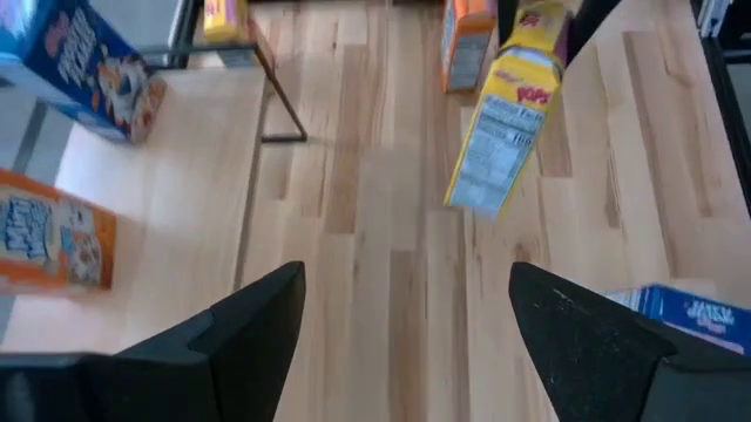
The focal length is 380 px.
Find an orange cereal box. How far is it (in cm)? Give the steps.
Location: (55, 227)
Edge pixels: (58, 190), (58, 291)
Size in the image = 291 − 190 = 101 px
Real size ≈ 7.6 cm
Depth = focal length × real size ÷ size in the image = 380 × 7.6 ÷ 101 = 28.6 cm
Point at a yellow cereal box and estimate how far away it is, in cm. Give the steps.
Location: (522, 81)
Edge pixels: (481, 95), (543, 120)
Size in the image = √((543 − 481)² + (120 − 95)²) = 67 px
Real size ≈ 3.7 cm
Depth = focal length × real size ÷ size in the image = 380 × 3.7 ÷ 67 = 21.0 cm
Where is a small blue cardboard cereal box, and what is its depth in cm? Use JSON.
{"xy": [68, 60], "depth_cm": 28.0}
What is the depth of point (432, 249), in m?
0.45
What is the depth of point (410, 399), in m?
0.41
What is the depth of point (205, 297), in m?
0.31
